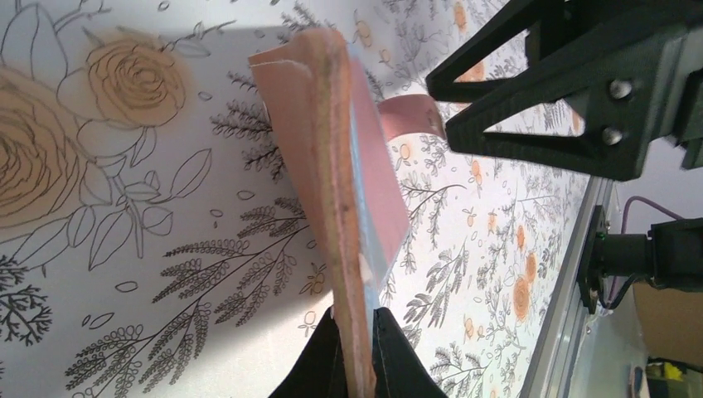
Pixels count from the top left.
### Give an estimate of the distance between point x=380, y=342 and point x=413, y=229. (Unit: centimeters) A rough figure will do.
14 cm

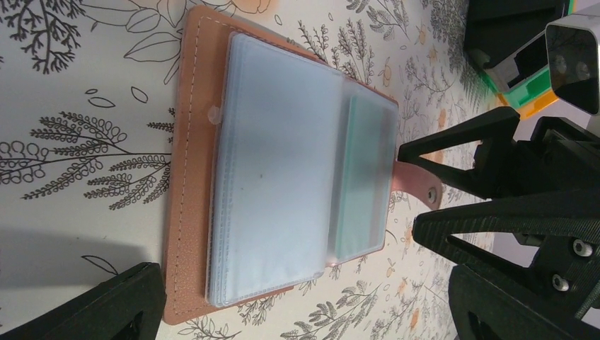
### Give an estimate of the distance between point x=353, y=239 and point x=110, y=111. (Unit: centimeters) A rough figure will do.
13 cm

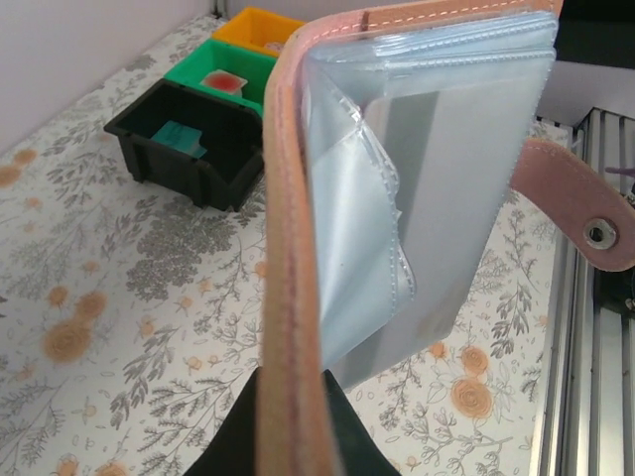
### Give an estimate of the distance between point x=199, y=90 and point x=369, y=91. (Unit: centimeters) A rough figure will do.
52 cm

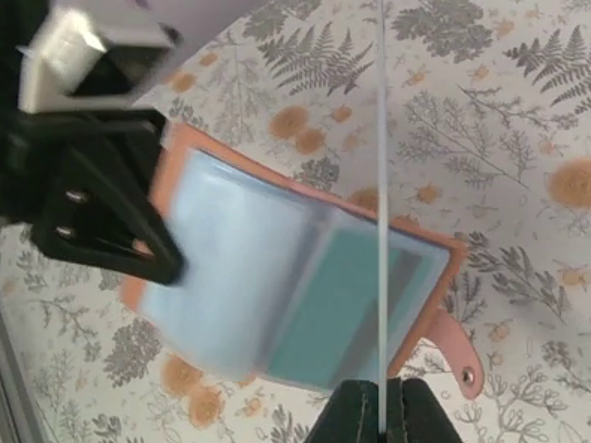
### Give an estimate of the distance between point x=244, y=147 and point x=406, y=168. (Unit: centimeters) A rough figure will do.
18 cm

